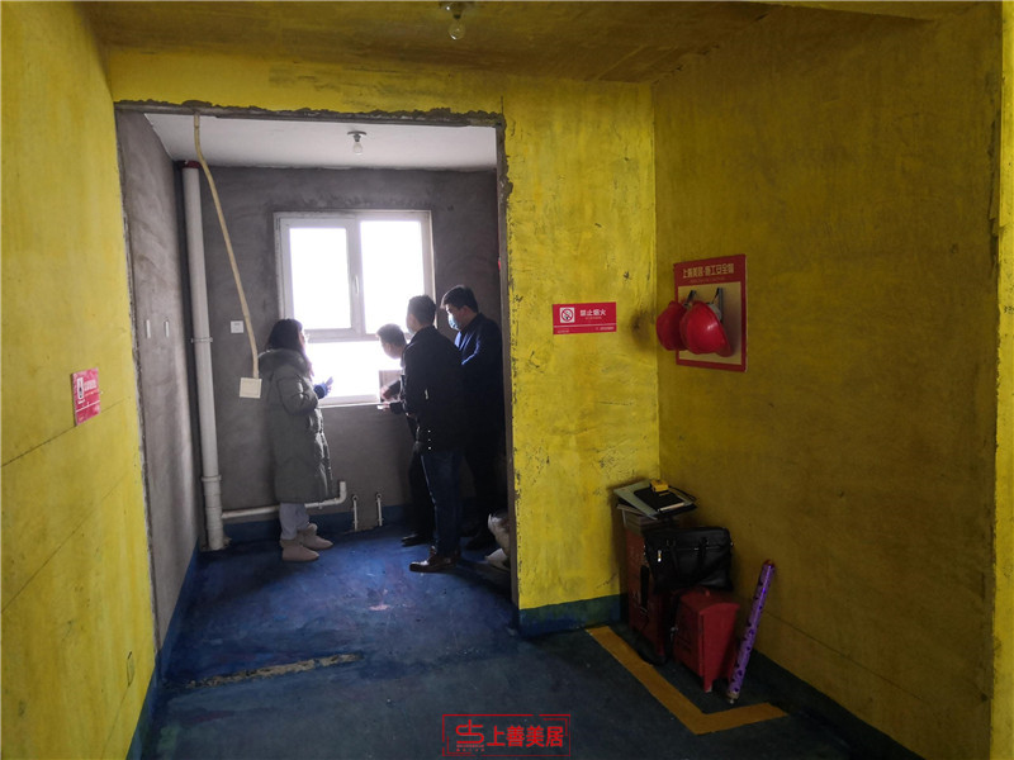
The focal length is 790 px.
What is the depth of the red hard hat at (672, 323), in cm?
371.1
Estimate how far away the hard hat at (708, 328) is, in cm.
348.3
